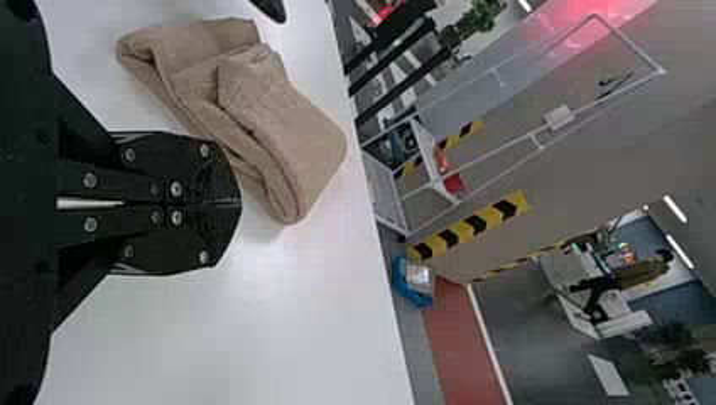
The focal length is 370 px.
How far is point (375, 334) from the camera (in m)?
0.39
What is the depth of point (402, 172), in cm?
265.2
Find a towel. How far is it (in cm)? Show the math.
Position in the image: (201, 63)
Opposite edges: (170, 26), (326, 185)
Apparent span = sqrt((326 - 170)^2 + (185 - 26)^2) = 223 px
True span: about 20.2 cm
Depth = focal length * true span / apparent span = 370 * 20.2 / 223 = 33.5 cm
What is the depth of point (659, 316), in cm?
1109.0
